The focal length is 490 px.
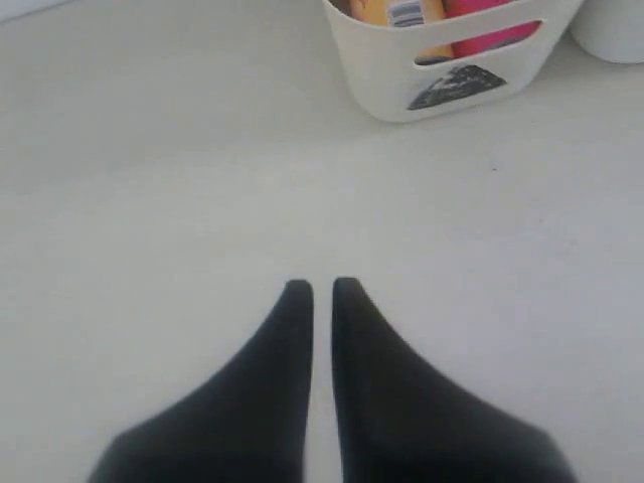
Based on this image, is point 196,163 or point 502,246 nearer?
point 502,246

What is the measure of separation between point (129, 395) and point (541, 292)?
1.070 ft

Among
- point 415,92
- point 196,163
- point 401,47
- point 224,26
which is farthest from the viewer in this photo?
point 224,26

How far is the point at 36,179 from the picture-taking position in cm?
47.9

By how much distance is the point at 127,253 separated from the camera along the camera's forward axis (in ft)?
1.431

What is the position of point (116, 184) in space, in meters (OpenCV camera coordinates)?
(-0.189, -0.032, 0.462)

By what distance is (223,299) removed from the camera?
0.407 metres

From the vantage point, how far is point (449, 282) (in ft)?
1.249

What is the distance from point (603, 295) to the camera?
0.360 metres

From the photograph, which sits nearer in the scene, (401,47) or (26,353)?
(401,47)

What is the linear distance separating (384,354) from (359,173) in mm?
344

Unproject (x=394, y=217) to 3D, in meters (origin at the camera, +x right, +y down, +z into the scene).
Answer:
(0.061, -0.001, 0.405)

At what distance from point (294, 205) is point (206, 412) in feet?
1.175

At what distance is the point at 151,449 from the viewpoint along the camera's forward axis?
56mm

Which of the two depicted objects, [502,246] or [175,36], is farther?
[175,36]

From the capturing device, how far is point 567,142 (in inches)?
15.73

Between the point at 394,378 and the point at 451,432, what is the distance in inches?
0.69

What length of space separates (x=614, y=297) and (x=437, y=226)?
13.2cm

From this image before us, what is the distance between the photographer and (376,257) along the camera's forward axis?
397 mm

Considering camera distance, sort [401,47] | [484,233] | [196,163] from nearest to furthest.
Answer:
[401,47] < [484,233] < [196,163]

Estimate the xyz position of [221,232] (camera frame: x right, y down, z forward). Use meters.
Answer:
(-0.085, 0.012, 0.427)

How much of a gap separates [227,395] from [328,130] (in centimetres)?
38.4

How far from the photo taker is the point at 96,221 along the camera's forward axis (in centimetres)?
45.2
